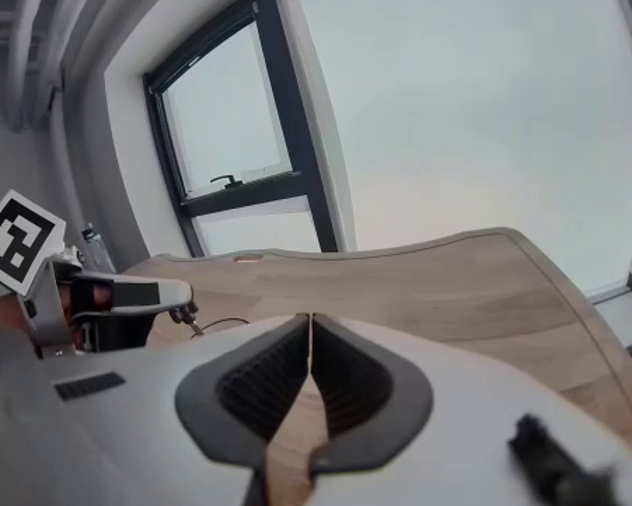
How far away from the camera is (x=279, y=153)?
2.783 ft

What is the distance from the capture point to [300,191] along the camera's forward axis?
2.708ft

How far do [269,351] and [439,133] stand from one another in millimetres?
825

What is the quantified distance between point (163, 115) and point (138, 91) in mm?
230

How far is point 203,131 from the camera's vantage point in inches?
35.90

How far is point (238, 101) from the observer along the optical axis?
0.78 metres

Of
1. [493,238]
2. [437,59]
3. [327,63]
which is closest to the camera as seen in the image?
[493,238]

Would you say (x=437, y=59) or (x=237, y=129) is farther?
(x=237, y=129)

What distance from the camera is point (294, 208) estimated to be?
0.93 metres

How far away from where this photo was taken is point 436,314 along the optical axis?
0.27m

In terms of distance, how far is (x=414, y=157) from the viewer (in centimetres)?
67.9

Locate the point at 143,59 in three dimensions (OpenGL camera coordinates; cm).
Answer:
(-94.8, 98.9, -64.0)

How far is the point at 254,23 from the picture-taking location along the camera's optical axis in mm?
543

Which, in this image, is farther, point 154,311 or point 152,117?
point 152,117

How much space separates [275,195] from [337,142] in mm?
348

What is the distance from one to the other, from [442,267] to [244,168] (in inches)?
36.89

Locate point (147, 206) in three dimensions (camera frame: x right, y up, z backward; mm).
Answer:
(-932, 220, -965)

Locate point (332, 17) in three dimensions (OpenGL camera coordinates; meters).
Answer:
(0.071, 0.873, -0.498)

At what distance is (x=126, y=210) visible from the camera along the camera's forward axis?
918mm

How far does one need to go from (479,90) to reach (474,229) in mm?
514

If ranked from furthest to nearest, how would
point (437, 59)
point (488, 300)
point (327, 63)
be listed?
point (327, 63)
point (437, 59)
point (488, 300)

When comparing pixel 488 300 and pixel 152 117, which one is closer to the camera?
pixel 488 300

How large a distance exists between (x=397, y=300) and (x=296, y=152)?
24.97 inches
